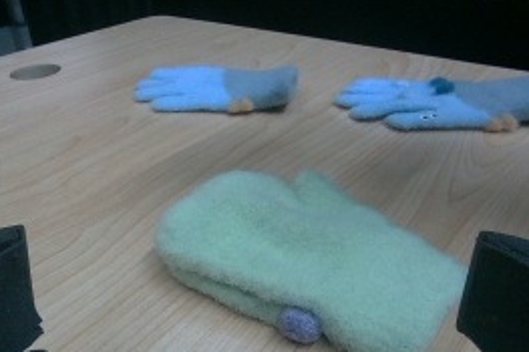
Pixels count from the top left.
Which way, left or right in the camera's view, would the blue glove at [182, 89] move if kicked on the side turned away from the green mitten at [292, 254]?
Answer: right
If this photo were rotated 90 degrees counterclockwise, would the green mitten be below or above the blue glove?
Answer: above
In standard image coordinates, where y grows downward, which of the green mitten or the blue glove has the smaller y value?
Answer: the blue glove
